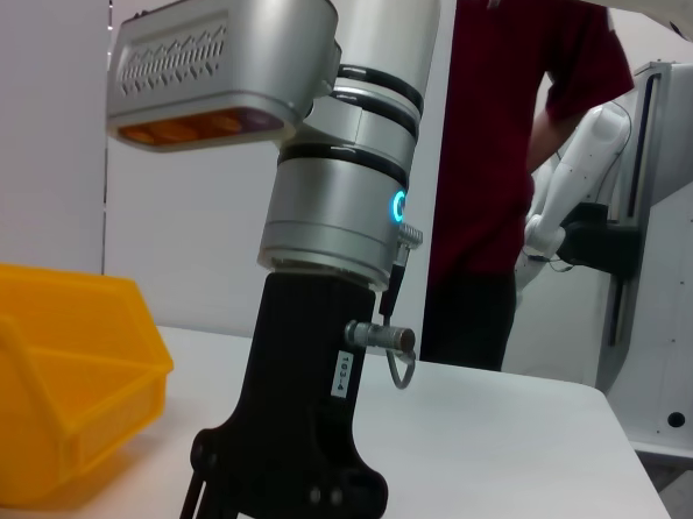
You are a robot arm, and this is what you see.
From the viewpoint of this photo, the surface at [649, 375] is 1.957 m away.
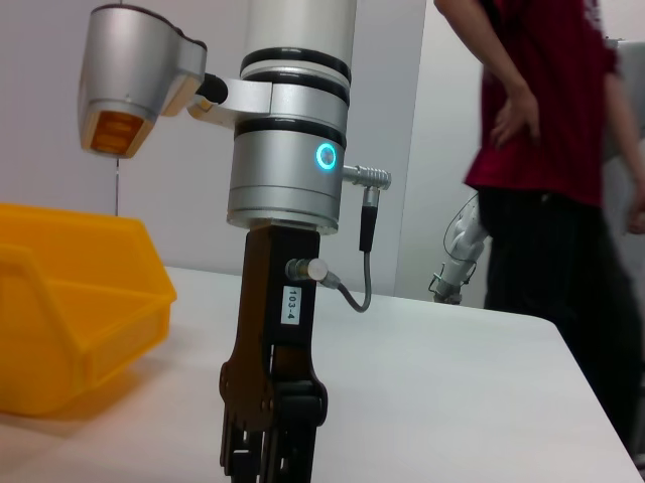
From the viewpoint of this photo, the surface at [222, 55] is 0.811 m away.
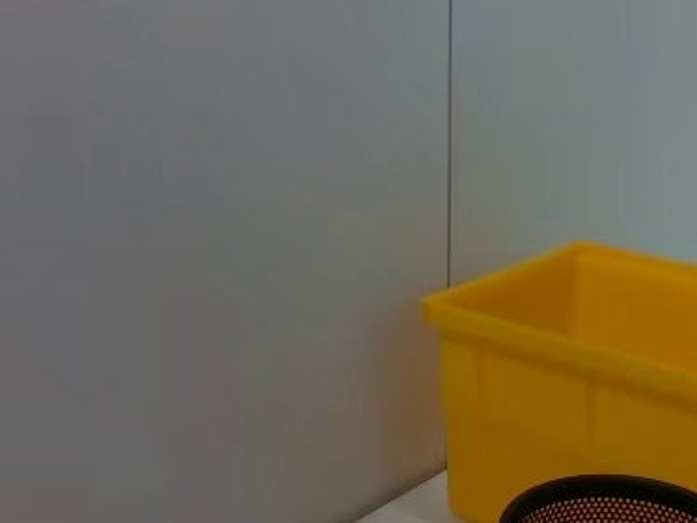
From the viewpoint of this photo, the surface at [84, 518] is 0.474 m away.
